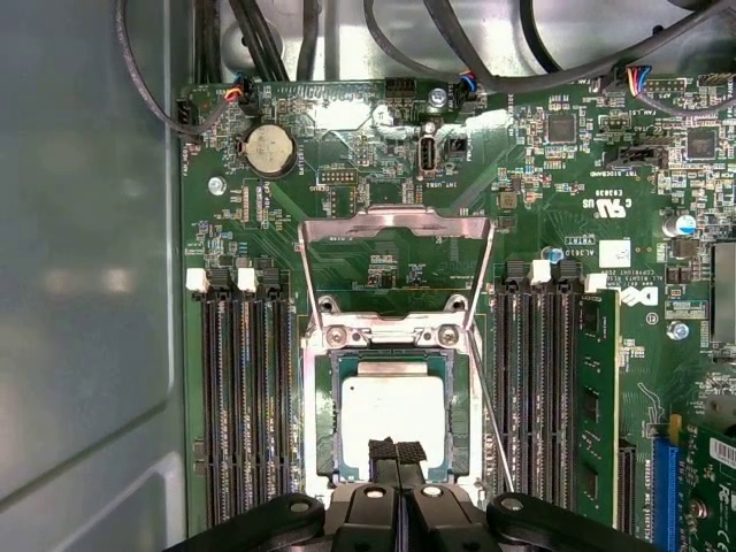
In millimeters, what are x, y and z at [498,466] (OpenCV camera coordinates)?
(56, 79, 193)

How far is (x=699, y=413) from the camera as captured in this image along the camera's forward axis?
0.190 m

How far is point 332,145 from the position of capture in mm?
193

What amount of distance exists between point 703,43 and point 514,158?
0.103 meters

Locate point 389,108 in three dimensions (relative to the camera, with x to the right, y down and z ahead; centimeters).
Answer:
(0.9, -7.4, 19.2)

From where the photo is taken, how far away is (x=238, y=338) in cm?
19.4

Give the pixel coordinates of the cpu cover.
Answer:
(396, 221)

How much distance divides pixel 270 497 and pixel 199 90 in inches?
7.04

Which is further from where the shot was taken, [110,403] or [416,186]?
[416,186]

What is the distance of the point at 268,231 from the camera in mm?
195

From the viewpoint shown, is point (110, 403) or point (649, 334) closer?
point (110, 403)

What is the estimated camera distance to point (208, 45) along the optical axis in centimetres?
20.7

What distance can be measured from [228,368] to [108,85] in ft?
0.377

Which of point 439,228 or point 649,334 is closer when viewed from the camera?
point 439,228

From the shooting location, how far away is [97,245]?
5.64 inches

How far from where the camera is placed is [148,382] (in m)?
0.174

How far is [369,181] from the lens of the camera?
0.634 feet

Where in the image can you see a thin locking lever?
(493, 426)

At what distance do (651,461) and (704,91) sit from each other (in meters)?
0.158
